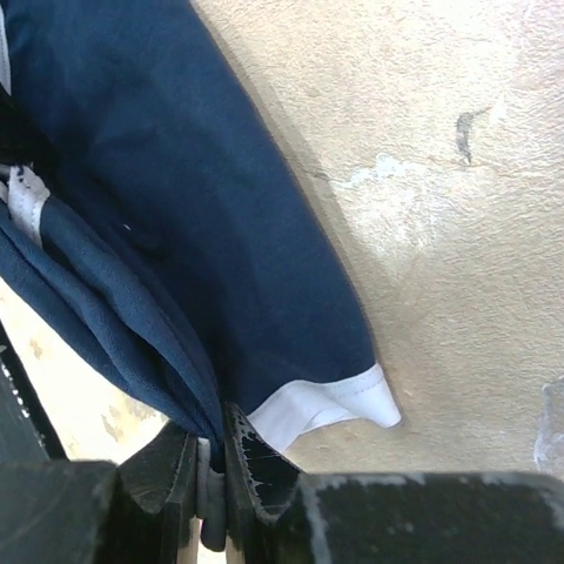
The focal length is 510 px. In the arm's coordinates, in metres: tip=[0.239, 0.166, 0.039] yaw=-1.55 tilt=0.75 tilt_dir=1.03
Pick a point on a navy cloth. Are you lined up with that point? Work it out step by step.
Navy cloth: at (182, 279)
Where the gripper would land if it went straight down: (262, 375)
Gap right in the image ≈ -0.029 m
Gap up in the image ≈ 0.029 m
Image right, in the arm's axes = (cos(yaw), sin(yaw)) = (cos(-1.55), sin(-1.55)) = (0.021, -1.000)
Image up, in the arm's axes = (-sin(yaw), cos(yaw)) = (1.000, 0.021)
Move = gap right * image right + gap up * image up = -0.029 * (0.021, -1.000) + 0.029 * (1.000, 0.021) = (0.028, 0.030) m
New position = tip + move = (0.239, 0.166) + (0.028, 0.030) = (0.267, 0.196) m
Length of the move = sqrt(0.028^2 + 0.030^2) = 0.041 m
Lined up (within 0.02 m)? 0.041 >= 0.02, so no
